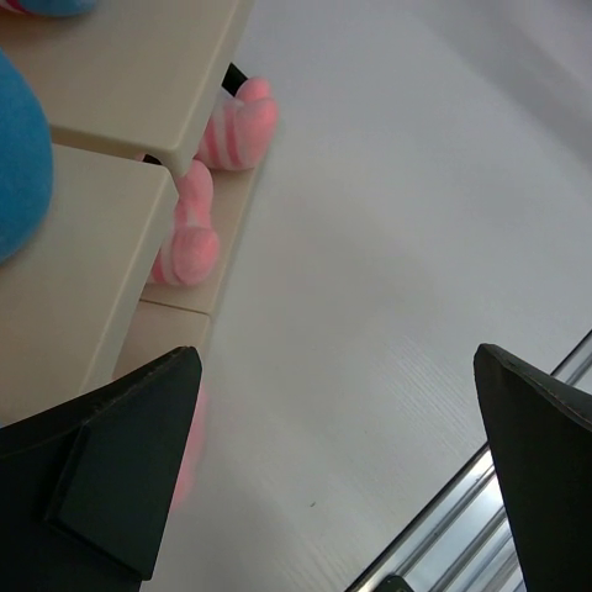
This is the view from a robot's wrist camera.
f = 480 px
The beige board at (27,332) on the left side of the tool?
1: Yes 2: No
1
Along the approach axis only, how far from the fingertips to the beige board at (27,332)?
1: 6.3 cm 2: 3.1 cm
2
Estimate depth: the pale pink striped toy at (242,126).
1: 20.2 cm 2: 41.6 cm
2
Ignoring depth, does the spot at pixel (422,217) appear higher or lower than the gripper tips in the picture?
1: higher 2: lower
1
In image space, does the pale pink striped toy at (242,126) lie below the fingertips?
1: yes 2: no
2
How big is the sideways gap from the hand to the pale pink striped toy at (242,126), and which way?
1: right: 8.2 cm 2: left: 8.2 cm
2
